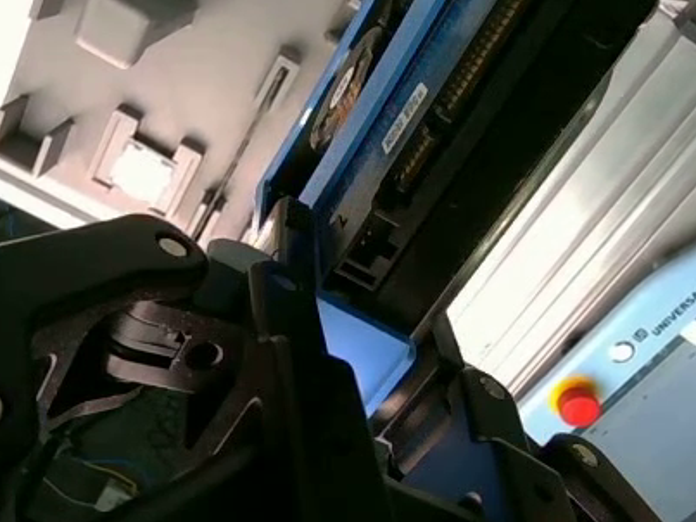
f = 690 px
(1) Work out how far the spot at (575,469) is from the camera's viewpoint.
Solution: 11.7 centimeters
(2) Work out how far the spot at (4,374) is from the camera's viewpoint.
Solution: 7.0 centimeters
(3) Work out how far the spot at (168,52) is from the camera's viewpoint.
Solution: 44.3 centimeters
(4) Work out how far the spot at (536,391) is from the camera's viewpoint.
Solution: 53.5 centimeters
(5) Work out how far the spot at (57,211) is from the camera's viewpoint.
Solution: 49.3 centimeters
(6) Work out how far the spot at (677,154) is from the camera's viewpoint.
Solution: 49.3 centimeters
